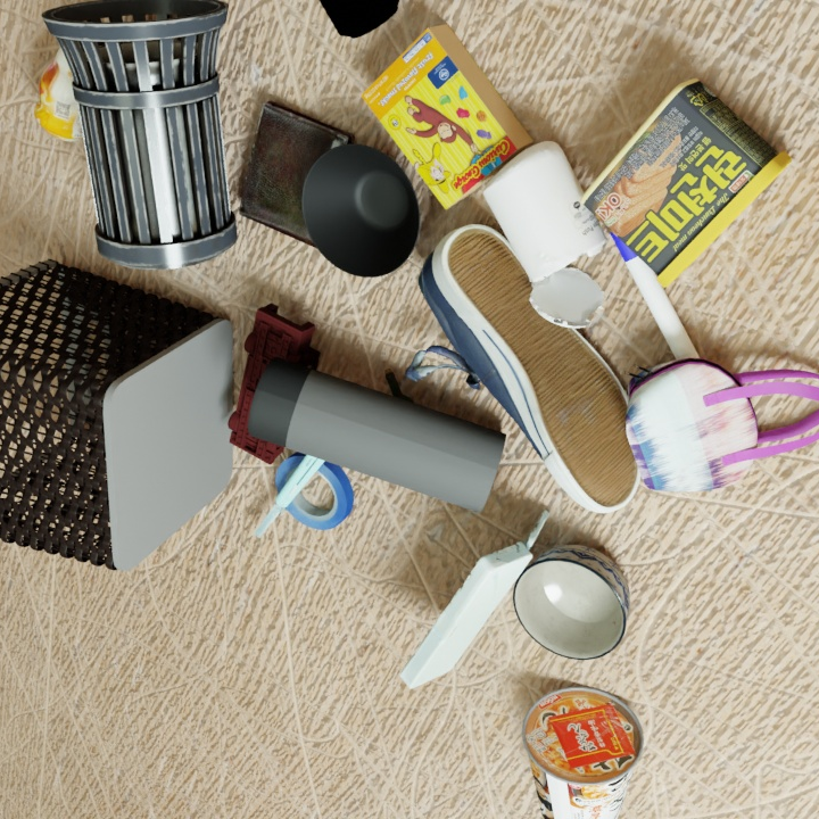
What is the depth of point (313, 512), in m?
1.170
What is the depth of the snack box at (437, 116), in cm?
91.9
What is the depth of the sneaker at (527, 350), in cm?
97.5
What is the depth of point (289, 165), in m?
1.006
